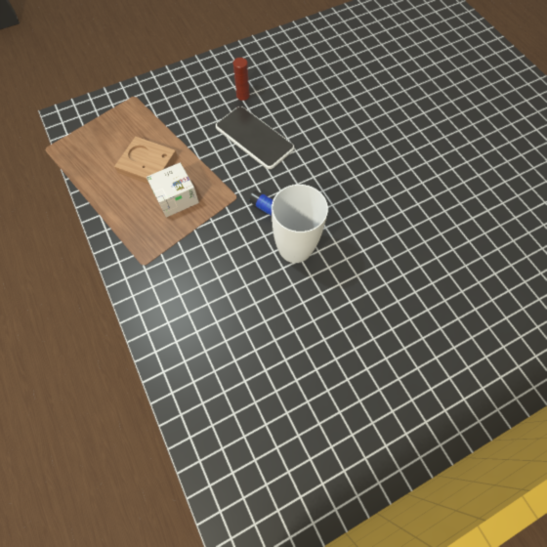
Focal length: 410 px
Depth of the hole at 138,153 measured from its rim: 7 millimetres
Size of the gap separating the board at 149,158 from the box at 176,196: 7 millimetres
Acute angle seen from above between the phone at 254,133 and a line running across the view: 44 degrees
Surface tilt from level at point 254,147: 1 degree
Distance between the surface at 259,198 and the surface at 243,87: 263 millimetres
